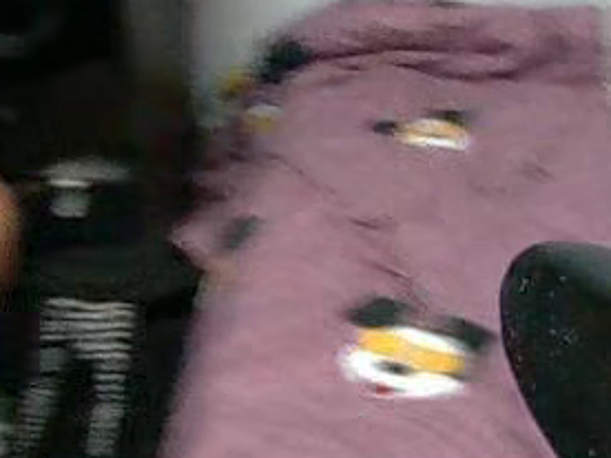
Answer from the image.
* **distance from camera to the surface at [54, 421]:** 110.4 cm.
* **distance from camera to the surface at [598, 290]:** 9.2 cm.
* **distance from camera to the surface at [592, 423]:** 9.3 cm.
* **distance from camera to the surface at [459, 133]:** 113.5 cm.
* **distance from camera to the surface at [485, 229]:** 92.1 cm.
